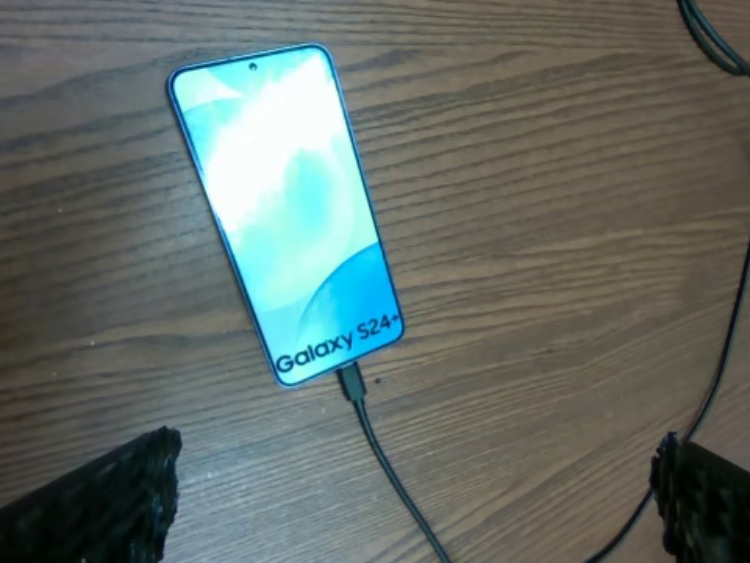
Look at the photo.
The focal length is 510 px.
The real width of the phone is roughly 2.9 inches.
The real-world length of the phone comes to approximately 6.1 inches.
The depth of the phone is 9.1 inches.
